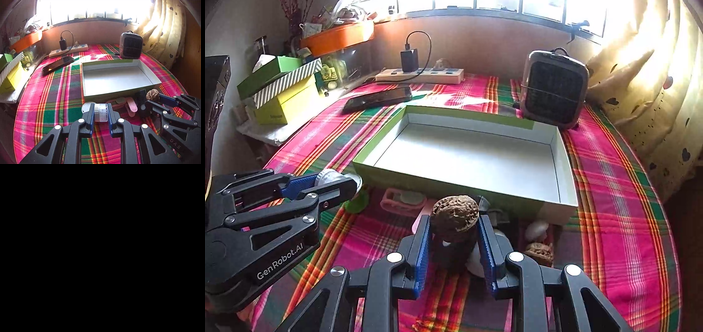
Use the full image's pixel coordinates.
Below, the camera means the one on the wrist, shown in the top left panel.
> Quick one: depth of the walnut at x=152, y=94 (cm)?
11.6 cm
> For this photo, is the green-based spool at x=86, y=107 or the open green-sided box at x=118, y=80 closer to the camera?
The green-based spool
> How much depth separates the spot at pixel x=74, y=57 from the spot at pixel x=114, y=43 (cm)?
20.3 cm
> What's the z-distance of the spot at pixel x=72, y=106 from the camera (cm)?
18.0 cm
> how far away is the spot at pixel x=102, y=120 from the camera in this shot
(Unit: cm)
10.1 cm
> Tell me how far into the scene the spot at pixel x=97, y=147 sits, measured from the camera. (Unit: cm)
11.6 cm
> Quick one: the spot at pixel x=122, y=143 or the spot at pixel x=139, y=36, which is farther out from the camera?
The spot at pixel x=139, y=36
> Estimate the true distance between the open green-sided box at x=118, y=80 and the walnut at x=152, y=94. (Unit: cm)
13.7 cm
